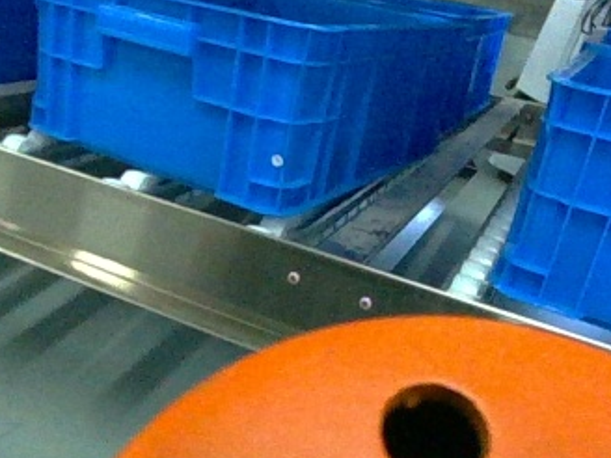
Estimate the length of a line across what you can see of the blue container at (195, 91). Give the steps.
Physical size: about 45.8 cm
Edges: (39, 77), (438, 113)
Size in pixels = sqrt((438 - 39)^2 + (113 - 77)^2) = 401 px
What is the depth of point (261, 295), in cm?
58.2
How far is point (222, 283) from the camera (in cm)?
59.5
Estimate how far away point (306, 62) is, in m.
0.59
